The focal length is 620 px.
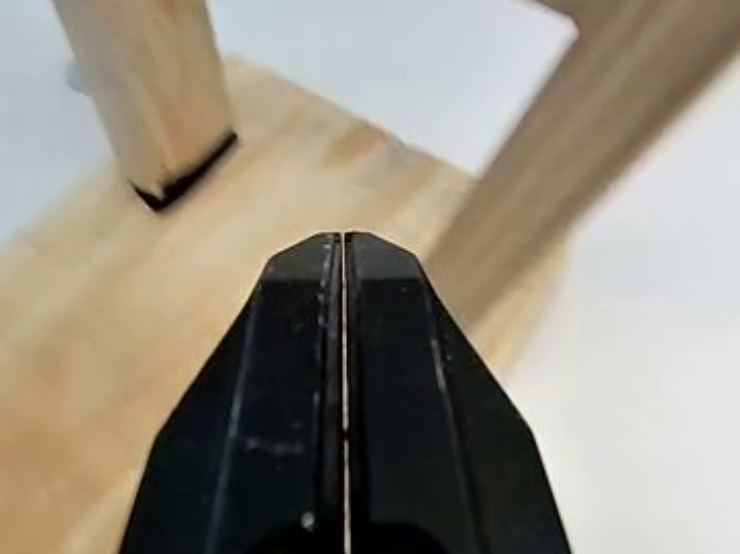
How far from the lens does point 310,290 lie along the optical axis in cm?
7.6

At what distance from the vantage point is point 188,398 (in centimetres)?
6.6

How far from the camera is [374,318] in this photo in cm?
7.3

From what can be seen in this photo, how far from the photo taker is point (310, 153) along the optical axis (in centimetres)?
26.7

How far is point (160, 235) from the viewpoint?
0.826ft

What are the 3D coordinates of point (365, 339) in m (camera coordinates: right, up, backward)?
(0.000, -0.007, -0.071)

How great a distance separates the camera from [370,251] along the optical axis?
0.295 feet

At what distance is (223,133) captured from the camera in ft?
0.86

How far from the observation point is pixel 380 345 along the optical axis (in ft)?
0.23

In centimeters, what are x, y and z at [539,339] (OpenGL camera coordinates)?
(5.4, -1.9, -20.3)
